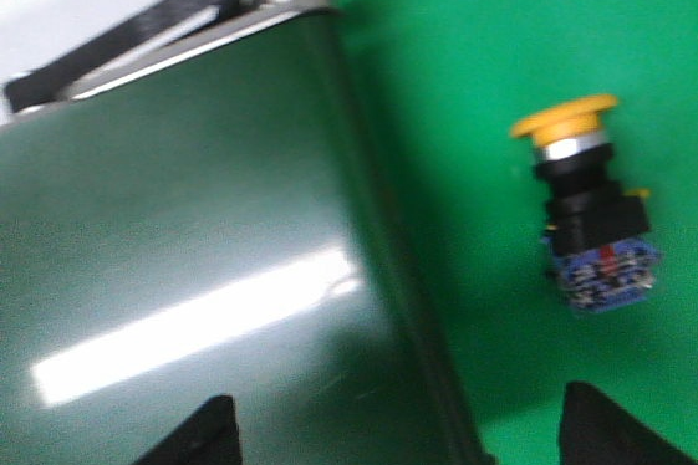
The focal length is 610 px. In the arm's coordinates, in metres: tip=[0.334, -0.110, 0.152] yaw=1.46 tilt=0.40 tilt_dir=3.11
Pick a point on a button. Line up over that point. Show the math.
Button: pixel (587, 203)
Spot straight below the gripper: (415, 384)
Offset right in the picture ≈ 0.063 m
Offset up in the picture ≈ 0.059 m
Picture right, in the arm's axes = (cos(yaw), sin(yaw)) = (cos(1.46), sin(1.46)) = (0.111, 0.994)
Picture up, in the arm's axes = (-sin(yaw), cos(yaw)) = (-0.994, 0.111)
Move = offset right × picture right + offset up × picture up = 0.063 × (0.111, 0.994) + 0.059 × (-0.994, 0.111) = (-0.052, 0.069) m
New position = tip + move = (0.334, -0.110) + (-0.052, 0.069) = (0.282, -0.041) m
Distance to move = √((-0.052)² + 0.069²) = 0.086 m
Lined up already (within 0.02 m)? 0.086 ≥ 0.02, so no
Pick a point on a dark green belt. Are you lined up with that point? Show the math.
Dark green belt: pixel (199, 271)
Spot straight below the gripper: (415, 384)
Offset right in the picture ≈ -0.064 m
Offset up in the picture ≈ 0.036 m
Picture right, in the arm's axes = (cos(yaw), sin(yaw)) = (cos(1.46), sin(1.46)) = (0.111, 0.994)
Picture up, in the arm's axes = (-sin(yaw), cos(yaw)) = (-0.994, 0.111)
Move = offset right × picture right + offset up × picture up = -0.064 × (0.111, 0.994) + 0.036 × (-0.994, 0.111) = (-0.043, -0.060) m
New position = tip + move = (0.334, -0.110) + (-0.043, -0.060) = (0.291, -0.170) m
Distance to move = √((-0.043)² + (-0.060)²) = 0.074 m
Lined up (within 0.02 m)? 0.074 ≥ 0.02, so no
